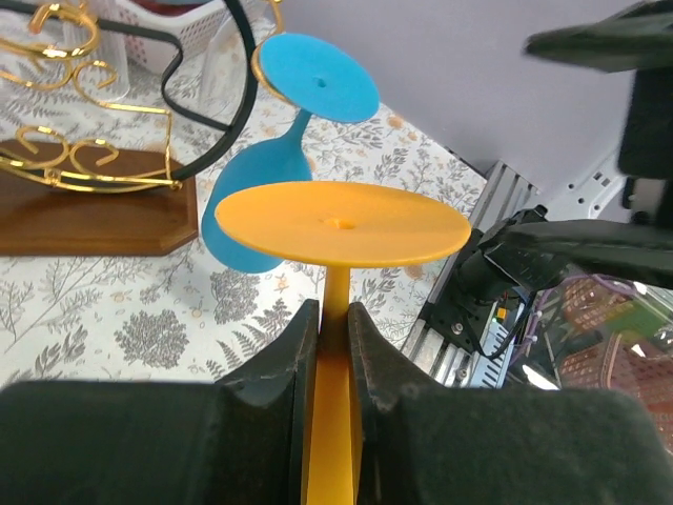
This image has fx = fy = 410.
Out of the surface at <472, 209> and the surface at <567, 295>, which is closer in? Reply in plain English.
Comparing the surface at <472, 209> and the surface at <567, 295>, the smaller distance from the camera belongs to the surface at <472, 209>.
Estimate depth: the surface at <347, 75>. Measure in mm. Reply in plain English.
Judging by eye, the surface at <347, 75> is 250 millimeters from the camera.
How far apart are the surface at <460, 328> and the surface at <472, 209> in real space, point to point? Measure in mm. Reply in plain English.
A straight line from the surface at <460, 328> to the surface at <472, 209> would be 237 millimeters long.
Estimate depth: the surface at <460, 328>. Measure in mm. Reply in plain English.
From the viewpoint of this photo, the surface at <460, 328> is 497 millimeters away.
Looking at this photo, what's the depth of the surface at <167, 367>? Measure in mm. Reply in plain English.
The estimated depth of the surface at <167, 367> from the camera is 368 millimeters.
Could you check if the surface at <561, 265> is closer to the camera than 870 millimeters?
Yes.
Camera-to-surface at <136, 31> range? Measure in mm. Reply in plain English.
Relative to the camera, the surface at <136, 31> sits at a depth of 285 millimeters.
